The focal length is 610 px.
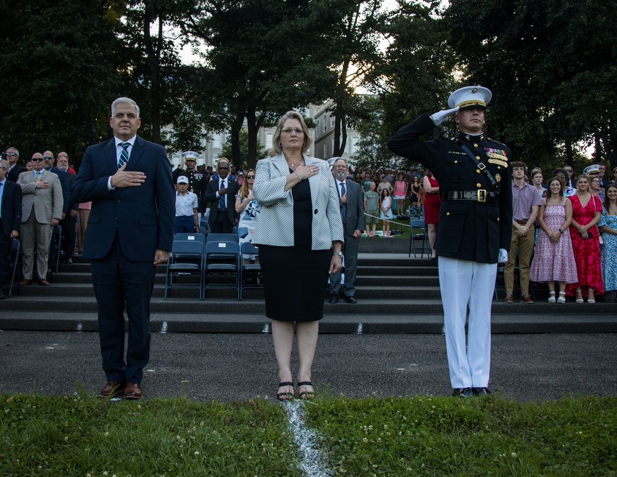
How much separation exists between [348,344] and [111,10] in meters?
27.6

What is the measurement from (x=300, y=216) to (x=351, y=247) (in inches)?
207

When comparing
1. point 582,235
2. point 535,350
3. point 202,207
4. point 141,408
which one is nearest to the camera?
point 141,408

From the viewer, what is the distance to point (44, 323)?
8164 mm

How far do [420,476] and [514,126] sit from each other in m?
21.5

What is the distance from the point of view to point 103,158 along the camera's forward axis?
16.2 feet

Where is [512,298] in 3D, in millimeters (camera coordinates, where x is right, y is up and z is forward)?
(3373, -990, 10078)

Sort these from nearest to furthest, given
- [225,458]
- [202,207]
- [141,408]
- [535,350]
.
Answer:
1. [225,458]
2. [141,408]
3. [535,350]
4. [202,207]

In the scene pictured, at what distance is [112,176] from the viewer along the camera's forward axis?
4.74m

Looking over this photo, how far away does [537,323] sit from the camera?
859 cm

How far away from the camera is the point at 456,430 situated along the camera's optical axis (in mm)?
3764

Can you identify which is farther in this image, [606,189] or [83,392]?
[606,189]

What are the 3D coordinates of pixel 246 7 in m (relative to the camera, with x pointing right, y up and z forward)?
(-3.10, 11.52, 30.42)

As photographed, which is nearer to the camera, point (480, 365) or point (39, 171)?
point (480, 365)

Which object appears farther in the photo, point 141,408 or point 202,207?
point 202,207

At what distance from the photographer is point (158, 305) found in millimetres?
9305

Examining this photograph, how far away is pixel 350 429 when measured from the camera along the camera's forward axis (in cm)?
376

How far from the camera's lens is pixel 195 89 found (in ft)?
101

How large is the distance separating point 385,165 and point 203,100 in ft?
99.3

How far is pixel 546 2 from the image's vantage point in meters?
21.4

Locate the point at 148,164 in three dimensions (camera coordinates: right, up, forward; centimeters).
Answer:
(-129, 60, 492)

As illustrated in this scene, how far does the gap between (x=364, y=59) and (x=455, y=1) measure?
6.29 m

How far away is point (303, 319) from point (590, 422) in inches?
80.2
